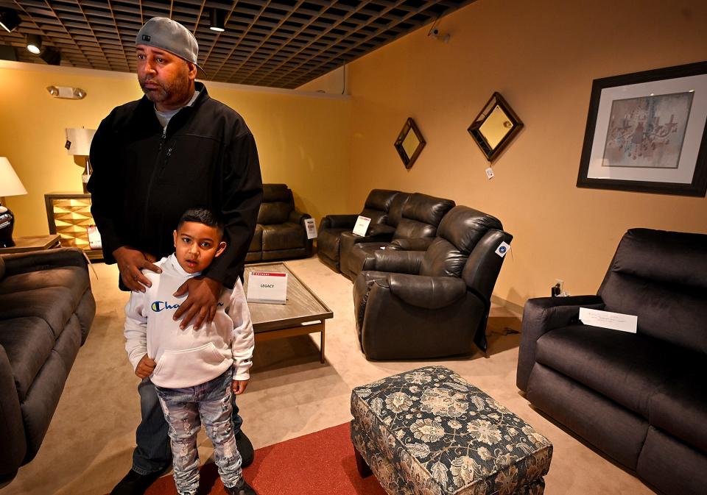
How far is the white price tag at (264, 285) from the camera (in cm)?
240.6
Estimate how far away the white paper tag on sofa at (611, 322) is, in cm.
201.2
